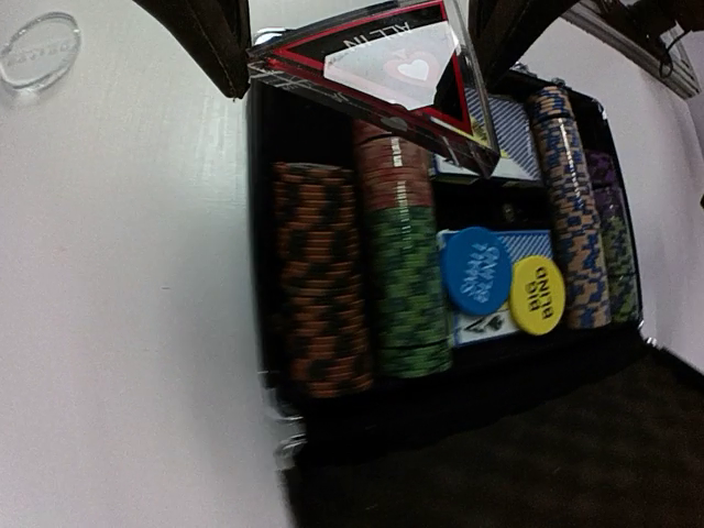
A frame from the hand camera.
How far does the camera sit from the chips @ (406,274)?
178 millimetres
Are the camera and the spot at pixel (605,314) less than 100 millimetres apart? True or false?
False
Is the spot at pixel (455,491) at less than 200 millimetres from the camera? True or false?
True
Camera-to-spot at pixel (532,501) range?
139 millimetres
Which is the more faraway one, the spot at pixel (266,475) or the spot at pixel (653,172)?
The spot at pixel (653,172)
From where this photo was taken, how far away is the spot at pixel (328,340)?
162 millimetres
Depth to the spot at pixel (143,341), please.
175 millimetres
